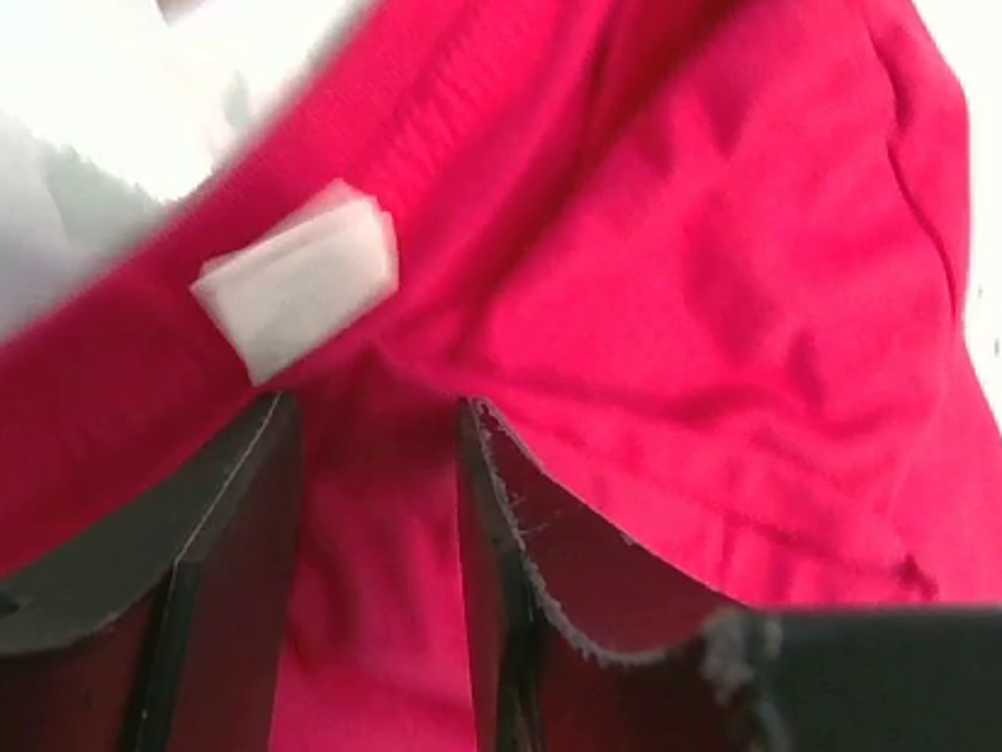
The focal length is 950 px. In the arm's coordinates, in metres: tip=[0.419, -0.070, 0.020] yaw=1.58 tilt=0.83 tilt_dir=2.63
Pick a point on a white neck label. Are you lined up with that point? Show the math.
White neck label: at (295, 278)
Spot straight below the gripper: (356, 404)
Offset right in the image ≈ -0.010 m
Offset up in the image ≈ 0.022 m
Image right, in the arm's axes = (cos(yaw), sin(yaw)) = (cos(1.58), sin(1.58)) = (-0.009, 1.000)
Image up, in the arm's axes = (-sin(yaw), cos(yaw)) = (-1.000, -0.009)
Move = offset right · image right + offset up · image up = -0.010 · (-0.009, 1.000) + 0.022 · (-1.000, -0.009) = (-0.022, -0.010) m
Goal = tip + move = (0.419, -0.070) + (-0.022, -0.010) = (0.397, -0.080) m
Distance to move = √((-0.022)² + (-0.010)²) = 0.024 m
Lined up (within 0.02 m)? 0.024 ≥ 0.02, so no
